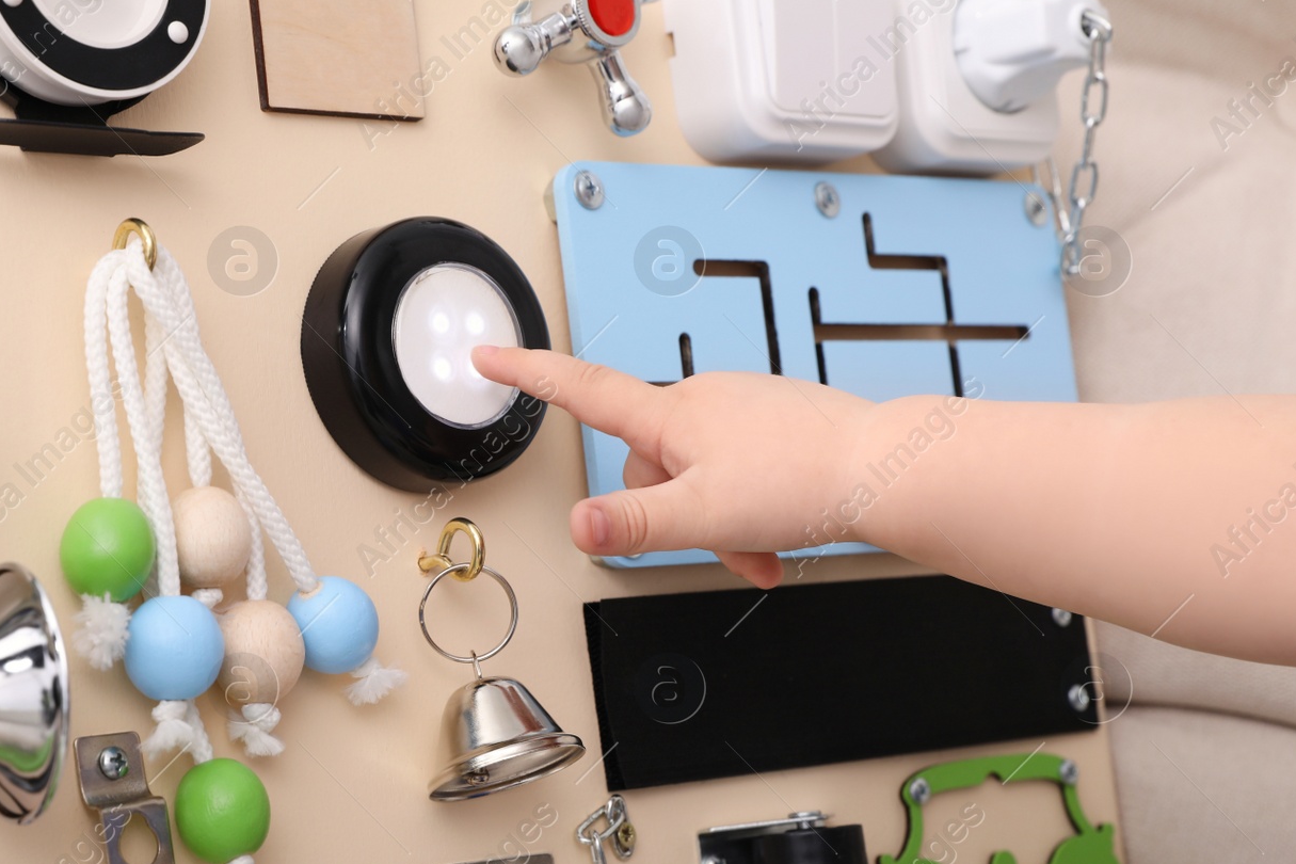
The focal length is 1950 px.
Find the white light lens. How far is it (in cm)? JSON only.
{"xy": [450, 341], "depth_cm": 53.2}
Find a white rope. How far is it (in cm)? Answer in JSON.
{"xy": [213, 400], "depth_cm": 49.9}
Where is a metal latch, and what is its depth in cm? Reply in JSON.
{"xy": [117, 808], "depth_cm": 47.9}
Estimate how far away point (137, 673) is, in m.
0.481
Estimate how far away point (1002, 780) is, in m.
0.624
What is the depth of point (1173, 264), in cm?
72.2
